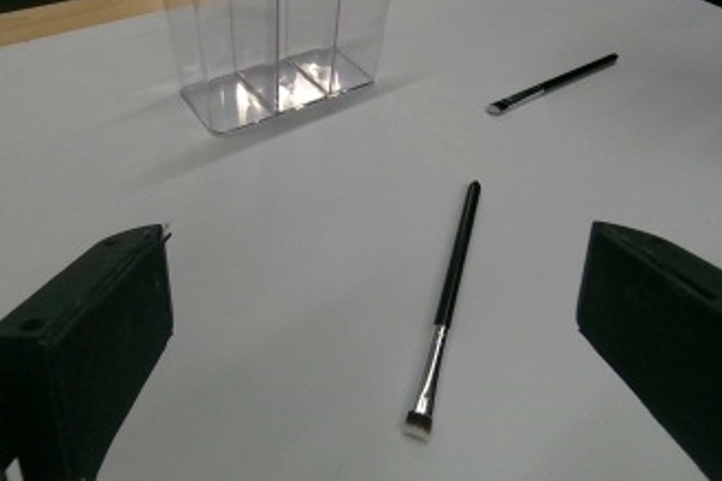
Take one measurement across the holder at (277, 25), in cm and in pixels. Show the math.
Real size: about 13.2 cm
Opposite edges: (172, 43), (380, 43)
Size in the image = 380 - 172 = 208 px
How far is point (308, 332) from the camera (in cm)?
21.0
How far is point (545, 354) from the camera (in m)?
0.211
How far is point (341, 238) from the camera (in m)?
0.247
